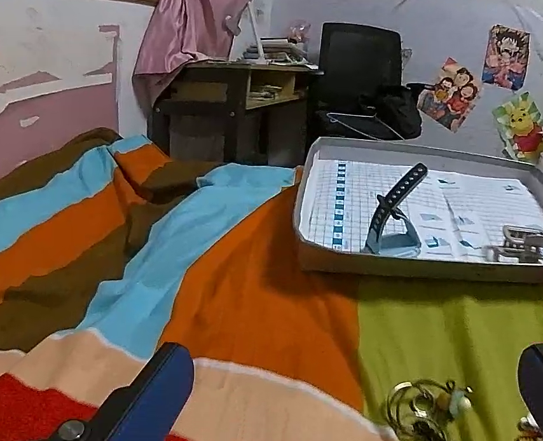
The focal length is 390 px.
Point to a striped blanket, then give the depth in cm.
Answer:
[248,301], 37.8 cm

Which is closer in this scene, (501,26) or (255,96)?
(255,96)

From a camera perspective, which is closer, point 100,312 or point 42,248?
point 100,312

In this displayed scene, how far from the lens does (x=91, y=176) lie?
0.893 meters

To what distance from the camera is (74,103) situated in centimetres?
96.7

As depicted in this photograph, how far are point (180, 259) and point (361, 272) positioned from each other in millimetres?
219

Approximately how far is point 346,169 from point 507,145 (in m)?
1.895

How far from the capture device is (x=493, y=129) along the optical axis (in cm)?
192.7

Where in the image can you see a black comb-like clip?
[395,206]

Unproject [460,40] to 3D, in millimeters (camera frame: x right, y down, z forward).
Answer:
(999, -1032, 1835)

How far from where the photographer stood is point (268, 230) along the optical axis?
18.19 inches

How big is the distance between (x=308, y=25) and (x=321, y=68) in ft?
1.515

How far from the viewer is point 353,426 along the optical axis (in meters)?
0.261

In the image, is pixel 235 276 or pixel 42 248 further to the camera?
pixel 42 248

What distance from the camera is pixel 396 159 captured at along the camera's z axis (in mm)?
541

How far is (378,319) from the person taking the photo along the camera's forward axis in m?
0.345

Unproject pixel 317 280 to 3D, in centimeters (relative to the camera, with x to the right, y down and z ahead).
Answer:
(4.5, 6.0, 38.5)

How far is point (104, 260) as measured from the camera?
59.3cm

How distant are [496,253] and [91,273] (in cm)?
55.1
